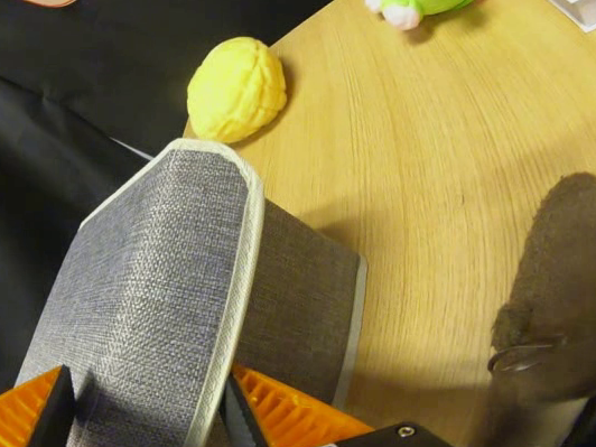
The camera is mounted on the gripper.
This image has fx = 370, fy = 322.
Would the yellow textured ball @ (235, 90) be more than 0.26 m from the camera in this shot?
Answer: yes
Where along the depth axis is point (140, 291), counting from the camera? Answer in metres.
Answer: 0.133 m
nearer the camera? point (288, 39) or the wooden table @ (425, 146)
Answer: the wooden table @ (425, 146)
